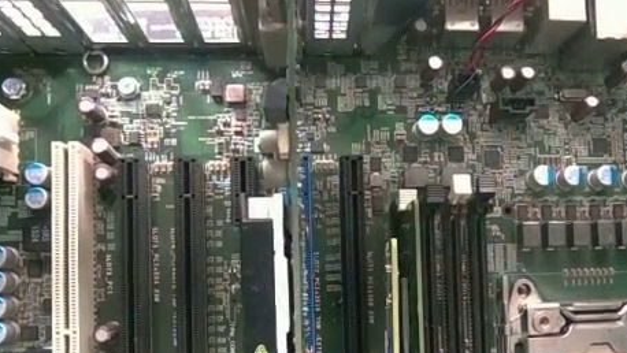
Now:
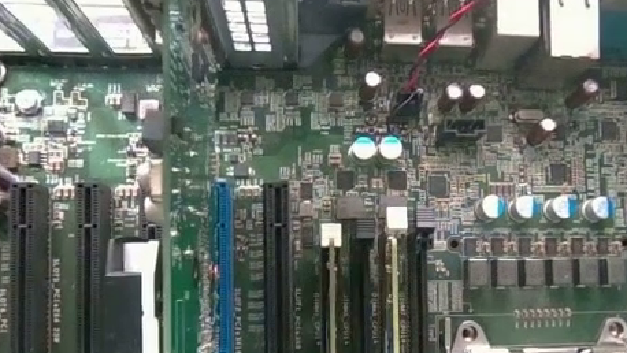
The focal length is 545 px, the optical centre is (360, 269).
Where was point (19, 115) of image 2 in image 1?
[120, 100]
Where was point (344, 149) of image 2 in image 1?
[408, 127]
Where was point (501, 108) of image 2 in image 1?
[547, 88]
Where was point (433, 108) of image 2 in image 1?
[486, 89]
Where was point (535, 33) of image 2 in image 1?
[582, 18]
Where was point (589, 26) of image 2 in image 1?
out of view
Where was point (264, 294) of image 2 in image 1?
[342, 256]
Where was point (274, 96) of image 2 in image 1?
[344, 80]
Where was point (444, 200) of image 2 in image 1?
[498, 171]
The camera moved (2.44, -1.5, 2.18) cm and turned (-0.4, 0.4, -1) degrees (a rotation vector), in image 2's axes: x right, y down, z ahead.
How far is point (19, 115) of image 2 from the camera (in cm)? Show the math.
In image 1: (120, 100)
Lens distortion: small
Without the rotation = (120, 100) rotated by (0.4, -0.4, 1) degrees = (118, 91)
Disparity in x = 118 - 19 = 99 px
Pixels from centre = 118 - 360 = -242 px
Depth = (focal length * move right - pixels from centre * move ahead) / disparity = (545 * 2.44 - (-242) * 2.18) / 99 = (1329.8 - (-527.56)) / 99 = 1857.36 / 99 = 18.8 cm
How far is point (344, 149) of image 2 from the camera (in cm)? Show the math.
In image 1: (408, 127)
Lens distortion: small
Without the rotation = (408, 127) rotated by (0.4, -0.4, 1) degrees = (407, 124)
Disparity in x = 407 - 344 = 63 px
Pixels from centre = 407 - 360 = 47 px
Depth = (focal length * move right - pixels from centre * move ahead) / disparity = (545 * 2.44 - 47 * 2.18) / 63 = (1329.8 - 102.46) / 63 = 1227.34 / 63 = 19.5 cm
